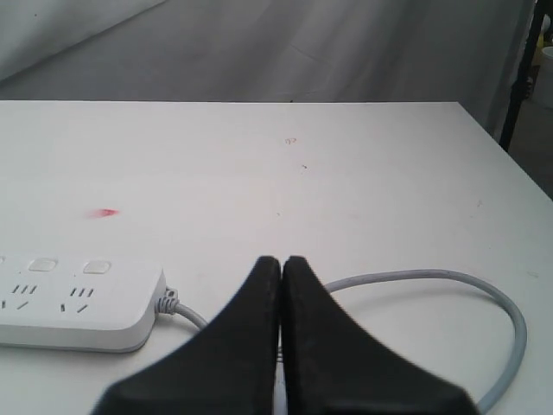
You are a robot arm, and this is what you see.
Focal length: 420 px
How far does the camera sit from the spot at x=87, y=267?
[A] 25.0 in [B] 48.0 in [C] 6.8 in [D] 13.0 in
D
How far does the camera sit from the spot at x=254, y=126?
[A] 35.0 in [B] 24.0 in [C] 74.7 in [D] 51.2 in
B
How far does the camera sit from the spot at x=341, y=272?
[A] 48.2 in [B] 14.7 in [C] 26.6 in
B
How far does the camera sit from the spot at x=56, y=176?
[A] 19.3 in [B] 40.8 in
A
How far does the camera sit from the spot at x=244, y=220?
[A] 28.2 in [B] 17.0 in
B
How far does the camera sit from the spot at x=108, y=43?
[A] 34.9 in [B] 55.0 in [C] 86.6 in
A
